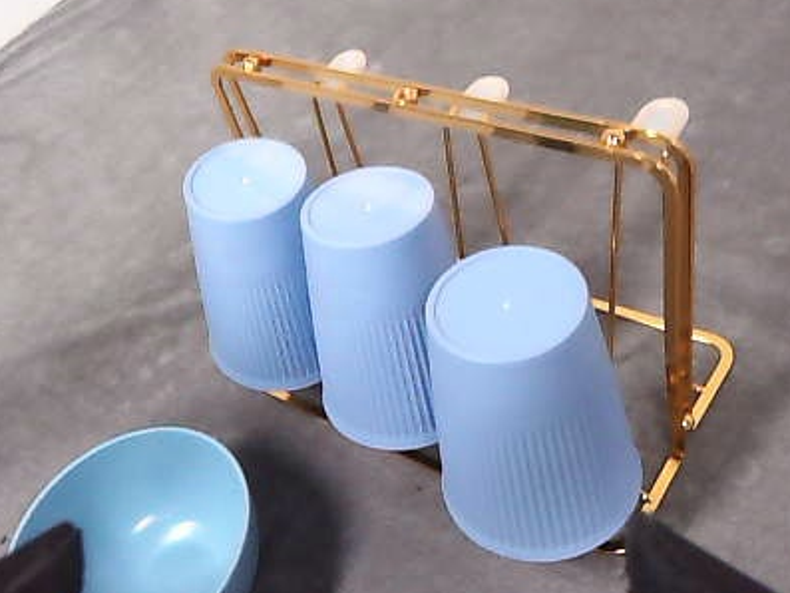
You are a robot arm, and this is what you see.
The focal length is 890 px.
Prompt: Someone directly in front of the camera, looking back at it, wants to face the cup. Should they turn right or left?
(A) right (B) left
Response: (B)

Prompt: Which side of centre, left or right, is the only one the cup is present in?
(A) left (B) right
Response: (B)

